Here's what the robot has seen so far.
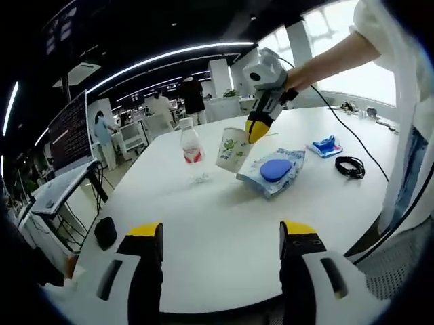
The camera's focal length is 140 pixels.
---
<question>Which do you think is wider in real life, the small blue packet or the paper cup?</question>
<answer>the small blue packet</answer>
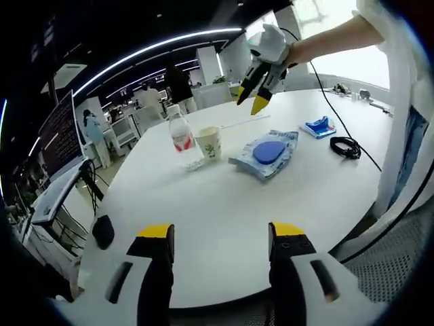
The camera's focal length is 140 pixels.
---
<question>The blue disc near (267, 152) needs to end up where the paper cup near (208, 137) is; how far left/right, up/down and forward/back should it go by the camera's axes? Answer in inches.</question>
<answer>left: 5.9 inches / up: 1.5 inches / forward: 0.1 inches</answer>
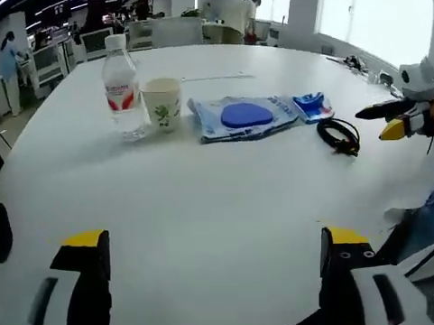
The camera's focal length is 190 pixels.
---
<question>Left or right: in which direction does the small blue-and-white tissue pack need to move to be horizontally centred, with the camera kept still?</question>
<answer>left</answer>
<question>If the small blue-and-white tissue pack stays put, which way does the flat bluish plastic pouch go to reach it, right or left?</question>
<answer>right</answer>
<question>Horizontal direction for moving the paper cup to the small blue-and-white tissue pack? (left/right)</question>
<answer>right</answer>
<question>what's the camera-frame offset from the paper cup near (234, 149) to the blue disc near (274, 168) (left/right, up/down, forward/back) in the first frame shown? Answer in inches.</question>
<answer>right: 4.6 inches / down: 1.8 inches / forward: 3.2 inches</answer>
